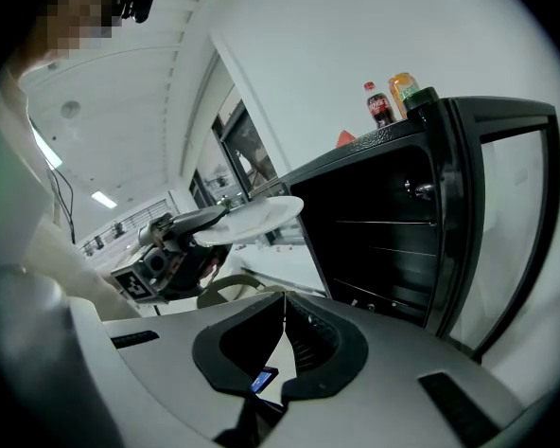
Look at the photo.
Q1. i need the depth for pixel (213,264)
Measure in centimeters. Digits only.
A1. 18.7

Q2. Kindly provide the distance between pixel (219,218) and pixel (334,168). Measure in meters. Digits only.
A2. 0.204

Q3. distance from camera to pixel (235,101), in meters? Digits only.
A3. 1.108

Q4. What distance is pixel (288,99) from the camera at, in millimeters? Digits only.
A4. 560

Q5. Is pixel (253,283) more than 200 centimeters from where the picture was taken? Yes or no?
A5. no

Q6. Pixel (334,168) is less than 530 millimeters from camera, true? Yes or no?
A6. yes

